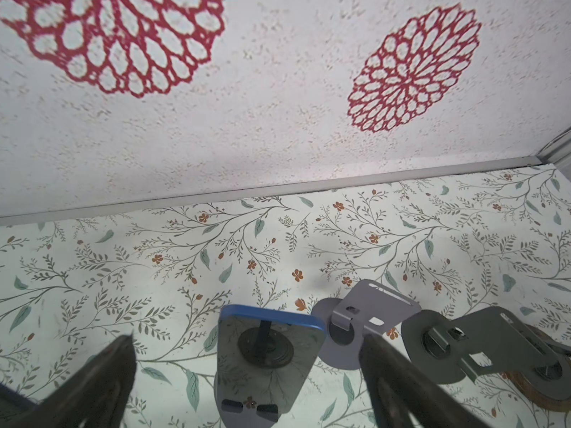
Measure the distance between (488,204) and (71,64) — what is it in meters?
0.64

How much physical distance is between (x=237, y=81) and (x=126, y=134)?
15.7 cm

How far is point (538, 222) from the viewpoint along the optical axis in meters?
0.47

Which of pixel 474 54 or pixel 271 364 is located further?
pixel 474 54

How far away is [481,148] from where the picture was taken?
53.6cm

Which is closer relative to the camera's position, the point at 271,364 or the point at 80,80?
the point at 271,364

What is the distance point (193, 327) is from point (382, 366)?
27.7 centimetres

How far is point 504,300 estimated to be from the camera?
0.39 metres

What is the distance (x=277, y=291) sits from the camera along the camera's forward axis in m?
0.34

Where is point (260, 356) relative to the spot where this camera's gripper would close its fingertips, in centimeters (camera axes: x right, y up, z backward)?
(-0.7, -4.8, -7.9)

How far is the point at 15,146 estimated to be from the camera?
254mm

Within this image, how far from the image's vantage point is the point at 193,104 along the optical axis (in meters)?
0.28

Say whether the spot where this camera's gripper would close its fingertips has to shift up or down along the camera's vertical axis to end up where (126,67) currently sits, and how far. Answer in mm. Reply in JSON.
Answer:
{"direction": "up", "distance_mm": 193}

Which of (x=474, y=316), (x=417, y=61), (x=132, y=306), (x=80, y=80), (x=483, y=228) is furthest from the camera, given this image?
(x=483, y=228)

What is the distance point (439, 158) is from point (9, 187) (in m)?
0.74

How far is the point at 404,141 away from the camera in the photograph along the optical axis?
45.4cm

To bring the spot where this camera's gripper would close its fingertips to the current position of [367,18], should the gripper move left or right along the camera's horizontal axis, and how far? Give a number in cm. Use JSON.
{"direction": "right", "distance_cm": 9.7}

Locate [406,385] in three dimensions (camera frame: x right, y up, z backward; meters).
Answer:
(0.035, -0.047, -0.076)

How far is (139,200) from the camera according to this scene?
379 millimetres

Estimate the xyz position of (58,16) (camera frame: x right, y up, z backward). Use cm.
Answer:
(-19.8, 16.3, -18.3)

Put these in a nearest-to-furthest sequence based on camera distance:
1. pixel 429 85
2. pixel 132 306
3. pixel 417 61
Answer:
pixel 132 306
pixel 417 61
pixel 429 85

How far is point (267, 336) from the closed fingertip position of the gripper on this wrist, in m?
0.07

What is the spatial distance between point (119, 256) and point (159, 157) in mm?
150

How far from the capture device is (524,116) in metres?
0.49

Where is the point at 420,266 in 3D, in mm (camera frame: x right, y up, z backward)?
(200, -75, -392)

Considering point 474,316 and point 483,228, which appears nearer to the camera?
point 474,316

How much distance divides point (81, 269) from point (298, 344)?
0.33 meters
